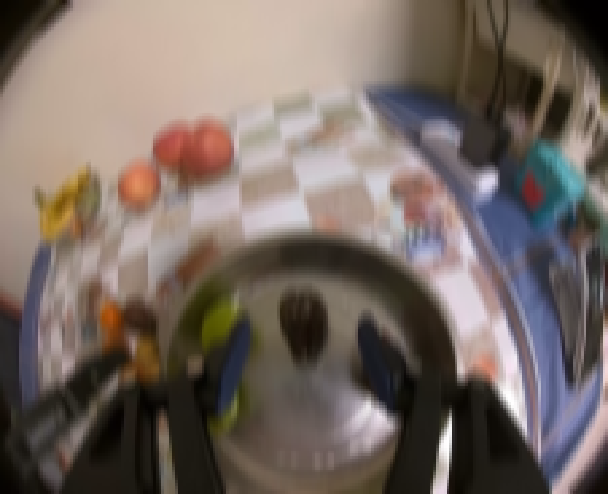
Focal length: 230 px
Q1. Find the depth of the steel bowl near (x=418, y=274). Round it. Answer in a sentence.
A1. The scene depth at the steel bowl near (x=418, y=274) is 16 cm.

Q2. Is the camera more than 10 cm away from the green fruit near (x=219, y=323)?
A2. yes

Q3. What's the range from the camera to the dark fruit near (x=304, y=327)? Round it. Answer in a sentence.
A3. The photo places the dark fruit near (x=304, y=327) at a depth of 16 cm.

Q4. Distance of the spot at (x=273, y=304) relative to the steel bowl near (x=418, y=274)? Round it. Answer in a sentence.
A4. The real-world distance between the steel bowl near (x=418, y=274) and the spot at (x=273, y=304) is approximately 12 cm.

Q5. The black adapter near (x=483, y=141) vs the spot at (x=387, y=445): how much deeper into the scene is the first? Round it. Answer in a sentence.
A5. The front-to-back separation from the spot at (x=387, y=445) back to the black adapter near (x=483, y=141) is 3 cm.

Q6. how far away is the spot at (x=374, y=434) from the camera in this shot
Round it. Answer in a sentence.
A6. The depth of the spot at (x=374, y=434) is 14 cm.

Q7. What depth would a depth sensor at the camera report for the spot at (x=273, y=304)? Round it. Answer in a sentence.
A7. The spot at (x=273, y=304) is at a depth of 20 cm.

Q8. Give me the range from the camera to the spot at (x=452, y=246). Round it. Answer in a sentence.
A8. In camera coordinates, the spot at (x=452, y=246) has a depth of 19 cm.

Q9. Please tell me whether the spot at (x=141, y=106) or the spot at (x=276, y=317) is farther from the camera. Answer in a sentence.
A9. Of the spot at (x=141, y=106) and the spot at (x=276, y=317), the more distant from the viewpoint is the spot at (x=141, y=106).

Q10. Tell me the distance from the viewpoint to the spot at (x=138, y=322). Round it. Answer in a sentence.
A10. The distance from the camera to the spot at (x=138, y=322) is 19 cm.

